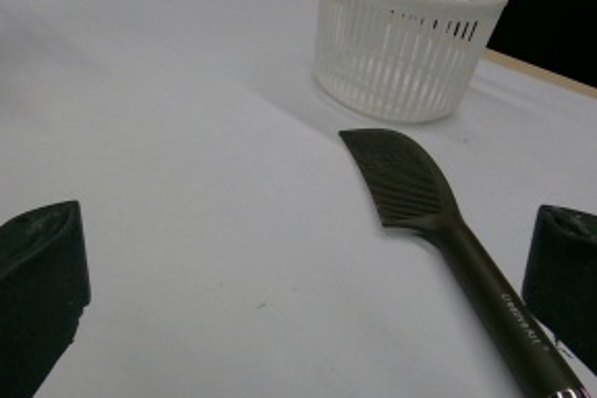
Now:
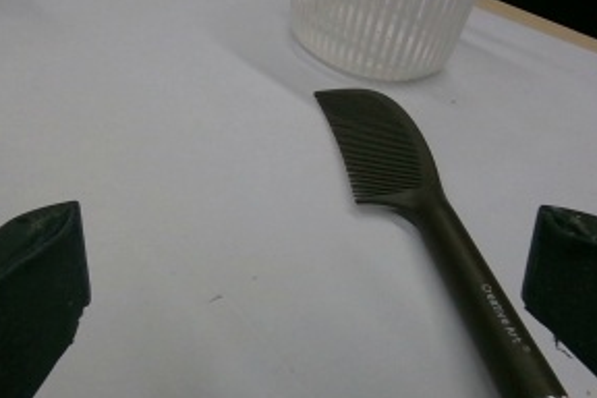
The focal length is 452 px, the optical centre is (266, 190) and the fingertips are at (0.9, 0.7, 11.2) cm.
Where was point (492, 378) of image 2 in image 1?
[514, 376]
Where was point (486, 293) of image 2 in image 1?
[505, 301]
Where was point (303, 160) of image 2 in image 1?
[332, 189]
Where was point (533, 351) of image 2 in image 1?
[551, 350]
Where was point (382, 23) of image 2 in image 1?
[398, 73]
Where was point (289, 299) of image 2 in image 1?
[325, 308]
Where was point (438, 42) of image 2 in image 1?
[450, 89]
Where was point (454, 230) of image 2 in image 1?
[473, 249]
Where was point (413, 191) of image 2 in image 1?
[434, 216]
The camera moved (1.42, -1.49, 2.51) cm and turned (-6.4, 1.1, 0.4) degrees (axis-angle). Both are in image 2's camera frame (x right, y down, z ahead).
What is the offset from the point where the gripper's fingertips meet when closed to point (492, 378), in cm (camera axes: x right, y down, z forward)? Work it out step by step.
In image 1: (514, 376)
Lens distortion: small
Corrected for the turn = (514, 376) rotated by (6.4, -1.1, -0.4) degrees = (495, 316)
Disparity in y = 316 - 378 = -62 px
Pixels from centre = 316 - 190 = 126 px
Depth = (focal length * move down - pixels from centre * move ahead) / disparity = (452 * (-1.49) - 126 * 2.51) / (-62) = (-673.48 - 316.26) / (-62) = -989.74 / (-62) = 16.0 cm
Right of the camera = (x - centre x) * depth / focal length = (492 - 266) * 16.0 / 452 = 8.0 cm
Down from the camera = (y - centre y) * depth / focal length = (378 - 190) * 16.0 / 452 = 6.7 cm
From the fingertips = (right, down, depth) - fingertips = (8.0, 6.7, 16.0) - (0.9, 0.7, 11.2) = (7.1, 6.0, 4.8) cm
Between the fingers? no
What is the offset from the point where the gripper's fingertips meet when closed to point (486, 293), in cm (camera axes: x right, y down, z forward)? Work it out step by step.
In image 1: (505, 301)
Lens distortion: small
Corrected for the turn = (505, 301) rotated by (6.4, -1.1, -0.4) degrees = (490, 246)
Disparity in y = 246 - 293 = -47 px
Pixels from centre = 246 - 190 = 56 px
Depth = (focal length * move down - pixels from centre * move ahead) / disparity = (452 * (-1.49) - 56 * 2.51) / (-47) = (-673.48 - 140.56) / (-47) = -814.04 / (-47) = 17.3 cm
Right of the camera = (x - centre x) * depth / focal length = (486 - 266) * 17.3 / 452 = 8.4 cm
Down from the camera = (y - centre y) * depth / focal length = (293 - 190) * 17.3 / 452 = 3.9 cm
From the fingertips = (right, down, depth) - fingertips = (8.4, 3.9, 17.3) - (0.9, 0.7, 11.2) = (7.5, 3.2, 6.1) cm
Between the fingers? no
